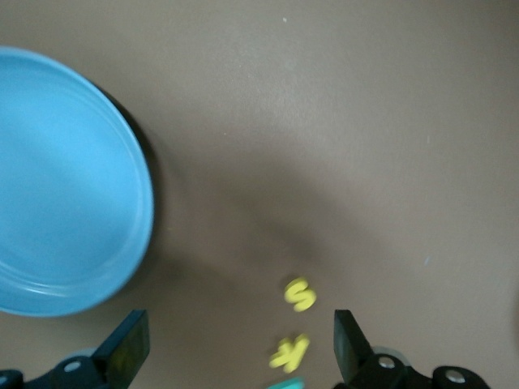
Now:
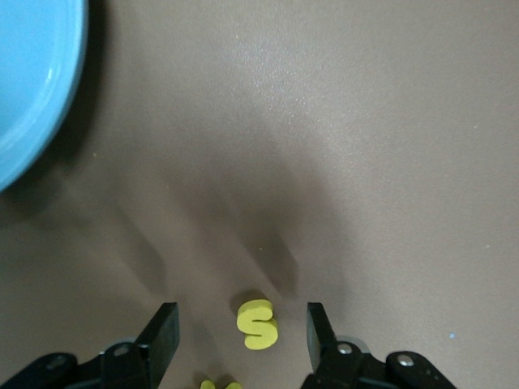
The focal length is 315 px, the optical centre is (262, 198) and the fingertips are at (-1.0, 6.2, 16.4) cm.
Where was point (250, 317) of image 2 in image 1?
[292, 292]
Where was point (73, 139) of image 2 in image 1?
[155, 225]
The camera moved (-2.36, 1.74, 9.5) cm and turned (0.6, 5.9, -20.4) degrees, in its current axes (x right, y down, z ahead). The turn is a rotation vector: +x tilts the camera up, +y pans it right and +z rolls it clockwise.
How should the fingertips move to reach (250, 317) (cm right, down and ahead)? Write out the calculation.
Same point in image 1: (292, 292)
Lens distortion: small
Without the rotation = (292, 292) rotated by (-0.6, -5.9, 20.4) degrees = (225, 294)
Parallax in x = 225 − 250 = -25 px
Pixels from centre = 225 − 262 = -37 px
Depth = (focal length × move right − pixels from centre × move ahead) ÷ parallax = (315 × (-2.36) − (-37) × 9.5) ÷ (-25) = (-743.4 − (-351.5)) ÷ (-25) = -391.9 ÷ (-25) = 15.7 cm
Right of the camera = (x − centre x) × depth ÷ focal length = (250 − 262) × 15.7 ÷ 315 = -0.6 cm
Down from the camera = (y − centre y) × depth ÷ focal length = (317 − 198) × 15.7 ÷ 315 = 5.9 cm
From the fingertips = (right, down, depth) − fingertips = (-0.6, 5.9, 15.7) − (-1.0, 6.2, 16.4) = (0.4, -0.3, -0.7) cm
Between the fingers? yes
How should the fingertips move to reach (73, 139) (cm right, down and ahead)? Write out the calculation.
Same point in image 1: (155, 225)
Lens distortion: small
Without the rotation = (155, 225) rotated by (-0.6, -5.9, 20.4) degrees = (115, 183)
Parallax in y = 183 − 139 = 44 px
Pixels from centre = 183 − 198 = -15 px
Depth = (focal length × move down − pixels from centre × move ahead) ÷ parallax = (315 × 1.74 − (-15) × 9.5) ÷ 44 = (548.1 − (-142.5)) ÷ 44 = 690.6 ÷ 44 = 15.7 cm
Right of the camera = (x − centre x) × depth ÷ focal length = (73 − 262) × 15.7 ÷ 315 = -9.4 cm
Down from the camera = (y − centre y) × depth ÷ focal length = (139 − 198) × 15.7 ÷ 315 = -2.9 cm
From the fingertips = (right, down, depth) − fingertips = (-9.4, -2.9, 15.7) − (-1.0, 6.2, 16.4) = (-8.4, -9.1, -0.7) cm
Between the fingers? no
